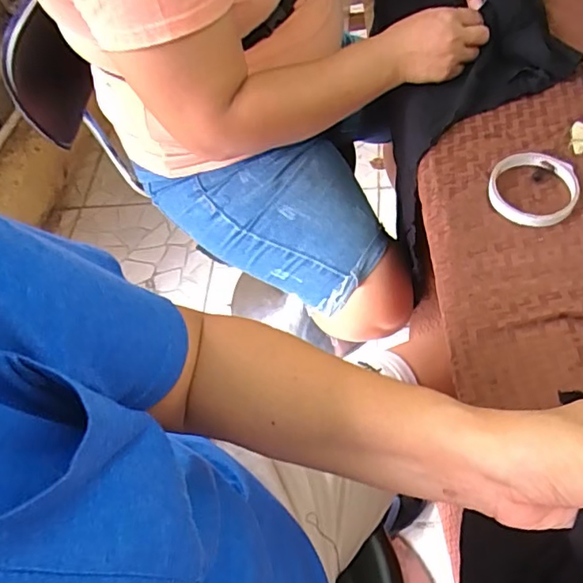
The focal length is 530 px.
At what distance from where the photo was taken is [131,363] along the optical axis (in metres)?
0.310

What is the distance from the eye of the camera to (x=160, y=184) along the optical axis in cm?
79.9

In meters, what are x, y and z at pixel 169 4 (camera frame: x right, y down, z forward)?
(-0.100, -0.248, 0.498)

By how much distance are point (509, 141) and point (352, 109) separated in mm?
180

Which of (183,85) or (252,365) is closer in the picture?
(252,365)

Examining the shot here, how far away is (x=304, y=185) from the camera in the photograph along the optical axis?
72.8 centimetres

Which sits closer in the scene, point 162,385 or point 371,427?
point 371,427

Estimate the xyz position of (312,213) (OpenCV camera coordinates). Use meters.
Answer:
(0.033, -0.102, 0.720)

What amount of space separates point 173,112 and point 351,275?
0.287m

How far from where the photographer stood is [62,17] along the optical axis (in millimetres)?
602

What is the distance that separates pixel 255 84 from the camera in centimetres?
56.7

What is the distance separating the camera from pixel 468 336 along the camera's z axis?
1.434ft

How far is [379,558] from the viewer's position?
1.814 feet

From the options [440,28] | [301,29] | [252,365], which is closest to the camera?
[252,365]

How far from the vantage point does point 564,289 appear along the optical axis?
1.421 ft

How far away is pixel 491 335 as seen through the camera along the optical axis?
431 millimetres

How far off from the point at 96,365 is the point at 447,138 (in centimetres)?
42.4

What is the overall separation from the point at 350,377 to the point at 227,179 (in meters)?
0.496

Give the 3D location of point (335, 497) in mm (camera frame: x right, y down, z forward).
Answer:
(46, 203, 519)

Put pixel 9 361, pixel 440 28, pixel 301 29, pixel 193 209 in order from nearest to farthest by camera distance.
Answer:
pixel 9 361 < pixel 440 28 < pixel 301 29 < pixel 193 209

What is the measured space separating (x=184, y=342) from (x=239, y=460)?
18.7 cm

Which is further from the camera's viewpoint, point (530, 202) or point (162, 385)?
point (530, 202)

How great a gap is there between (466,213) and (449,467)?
0.313 metres
